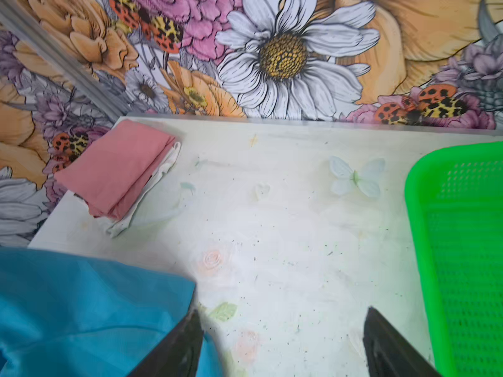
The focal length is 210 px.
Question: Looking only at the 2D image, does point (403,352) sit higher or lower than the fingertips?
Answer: lower

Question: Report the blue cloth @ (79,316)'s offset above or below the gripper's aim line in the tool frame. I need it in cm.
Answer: down 14.2 centimeters

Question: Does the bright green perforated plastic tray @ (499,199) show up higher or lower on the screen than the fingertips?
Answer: higher

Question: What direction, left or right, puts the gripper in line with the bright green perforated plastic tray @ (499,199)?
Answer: right

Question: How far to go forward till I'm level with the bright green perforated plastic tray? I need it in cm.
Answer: approximately 21.9 centimeters

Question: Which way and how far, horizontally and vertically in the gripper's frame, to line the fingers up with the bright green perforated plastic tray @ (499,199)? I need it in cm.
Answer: right 31.9 centimeters; down 5.5 centimeters

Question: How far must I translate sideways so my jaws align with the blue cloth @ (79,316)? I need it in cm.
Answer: left 24.4 centimeters

